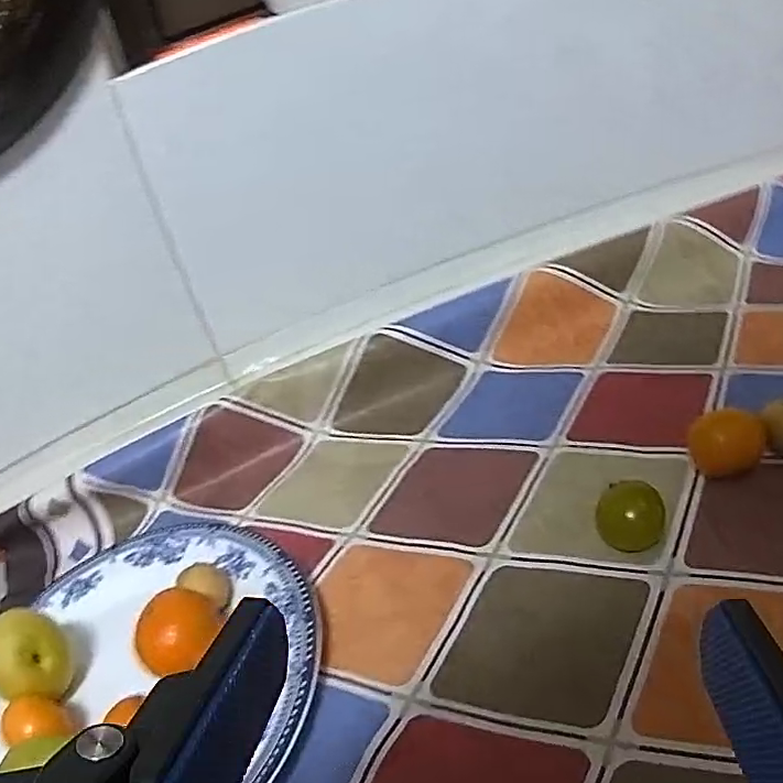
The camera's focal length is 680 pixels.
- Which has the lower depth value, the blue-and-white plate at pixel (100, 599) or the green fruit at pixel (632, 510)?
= green fruit
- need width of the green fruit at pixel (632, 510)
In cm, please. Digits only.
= 2.8
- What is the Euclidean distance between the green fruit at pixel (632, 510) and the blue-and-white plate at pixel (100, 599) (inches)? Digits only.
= 10.8
